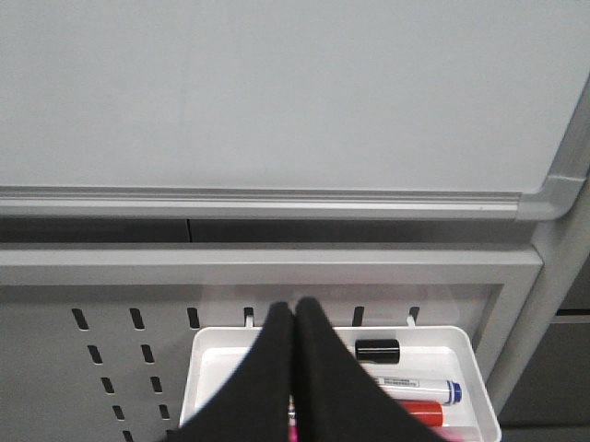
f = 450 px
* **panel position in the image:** x=112, y=359
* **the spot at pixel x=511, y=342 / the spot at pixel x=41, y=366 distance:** 37 cm.
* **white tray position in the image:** x=206, y=368
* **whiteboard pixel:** x=277, y=92
